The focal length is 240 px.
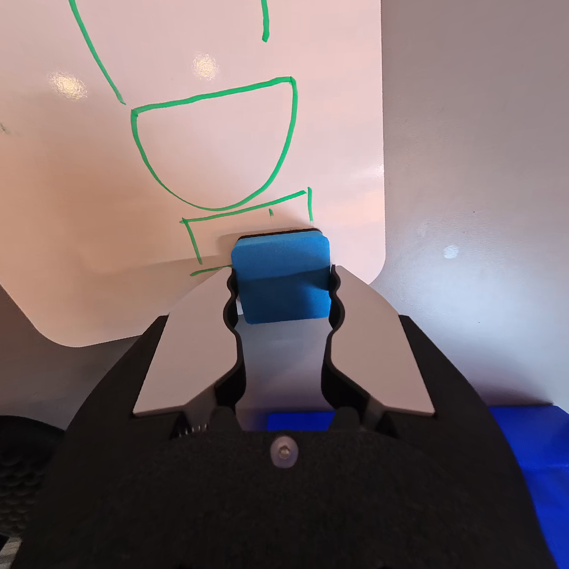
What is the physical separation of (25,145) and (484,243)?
252 mm

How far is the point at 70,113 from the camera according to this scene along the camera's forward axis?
0.109m

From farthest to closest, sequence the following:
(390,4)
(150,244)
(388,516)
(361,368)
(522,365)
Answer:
(522,365) → (150,244) → (390,4) → (361,368) → (388,516)

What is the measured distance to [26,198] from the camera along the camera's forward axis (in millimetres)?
124

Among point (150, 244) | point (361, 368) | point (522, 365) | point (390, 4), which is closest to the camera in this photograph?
point (361, 368)

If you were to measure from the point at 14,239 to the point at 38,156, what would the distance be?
5.2 centimetres

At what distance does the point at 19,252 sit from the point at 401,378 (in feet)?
0.664

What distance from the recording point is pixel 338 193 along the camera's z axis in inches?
5.12

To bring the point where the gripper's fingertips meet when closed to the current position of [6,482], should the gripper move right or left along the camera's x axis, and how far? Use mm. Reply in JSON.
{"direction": "left", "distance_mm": 237}

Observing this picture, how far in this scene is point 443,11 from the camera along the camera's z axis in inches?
3.91

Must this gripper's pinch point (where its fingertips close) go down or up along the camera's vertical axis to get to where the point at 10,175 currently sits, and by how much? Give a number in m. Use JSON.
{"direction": "up", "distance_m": 0.046}

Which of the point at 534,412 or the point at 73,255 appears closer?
the point at 73,255

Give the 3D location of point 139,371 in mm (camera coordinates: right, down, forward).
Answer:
(-43, 26, 71)

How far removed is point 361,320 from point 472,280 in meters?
0.119

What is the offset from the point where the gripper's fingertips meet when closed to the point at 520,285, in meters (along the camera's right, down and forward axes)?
(0.160, 0.009, 0.017)

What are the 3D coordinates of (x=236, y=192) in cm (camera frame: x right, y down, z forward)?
(-2.6, -4.9, 12.7)

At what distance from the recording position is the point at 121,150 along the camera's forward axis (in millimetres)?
117

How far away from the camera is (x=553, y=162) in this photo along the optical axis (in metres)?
0.128

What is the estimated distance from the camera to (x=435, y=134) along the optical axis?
0.392 feet

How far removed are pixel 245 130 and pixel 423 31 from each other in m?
0.086

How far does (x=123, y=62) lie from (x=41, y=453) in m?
0.283

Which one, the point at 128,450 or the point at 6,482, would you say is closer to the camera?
the point at 128,450

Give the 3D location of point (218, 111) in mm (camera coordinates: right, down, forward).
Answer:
(-31, -81, 111)

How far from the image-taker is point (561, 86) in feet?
0.370

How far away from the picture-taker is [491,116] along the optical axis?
0.384 feet

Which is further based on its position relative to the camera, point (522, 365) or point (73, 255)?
point (522, 365)

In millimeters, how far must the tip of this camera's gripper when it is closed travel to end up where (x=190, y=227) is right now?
59
